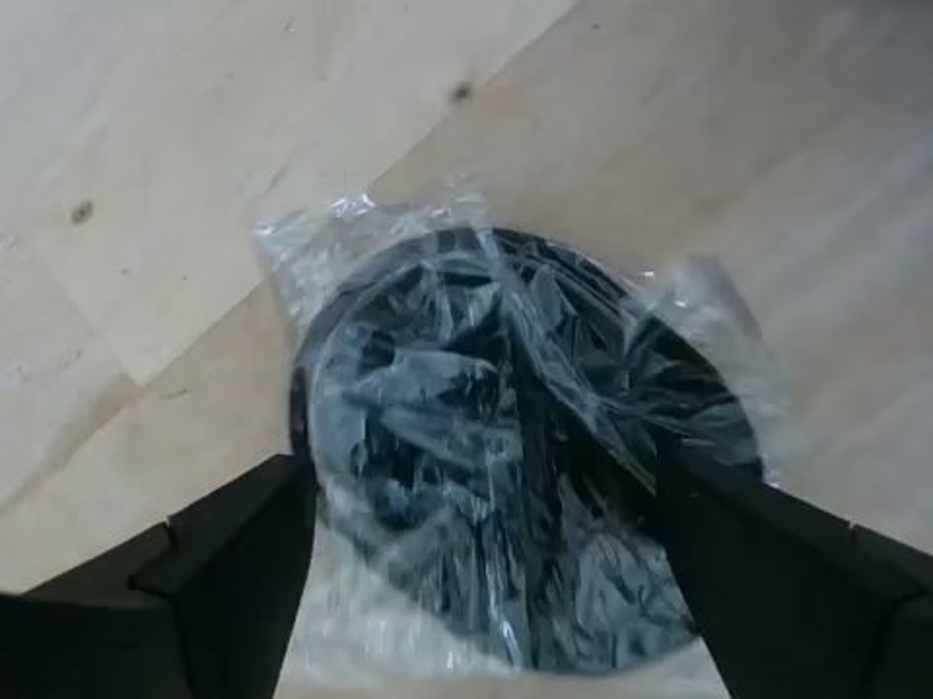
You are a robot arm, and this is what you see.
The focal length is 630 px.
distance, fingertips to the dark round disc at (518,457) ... 0.6 centimeters
